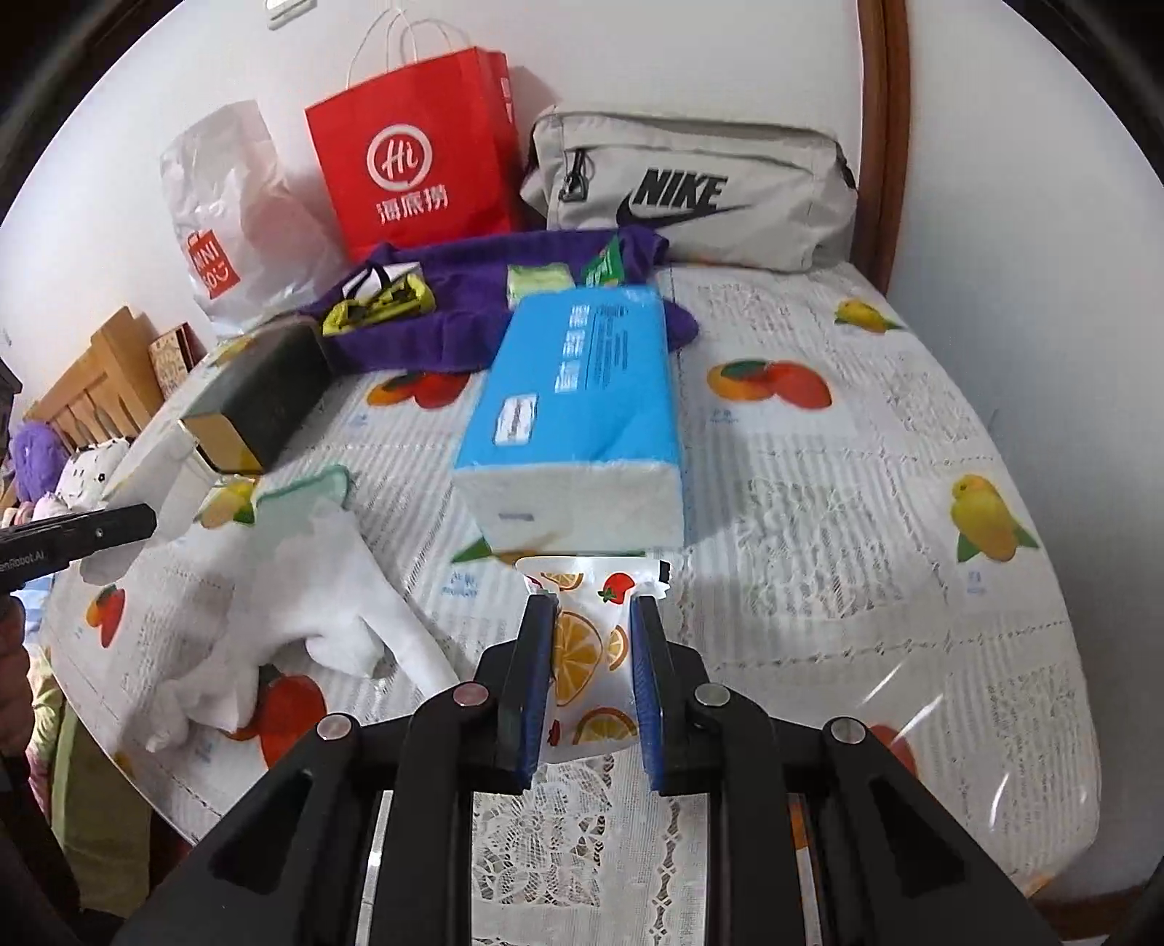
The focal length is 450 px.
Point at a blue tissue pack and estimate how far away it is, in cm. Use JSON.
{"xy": [567, 461], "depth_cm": 16.1}
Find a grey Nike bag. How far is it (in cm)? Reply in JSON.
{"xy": [733, 192], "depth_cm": 35.6}
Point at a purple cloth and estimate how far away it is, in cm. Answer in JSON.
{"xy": [458, 336], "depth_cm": 29.1}
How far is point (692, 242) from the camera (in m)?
0.398
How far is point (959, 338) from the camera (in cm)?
37.5
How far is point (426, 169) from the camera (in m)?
0.389
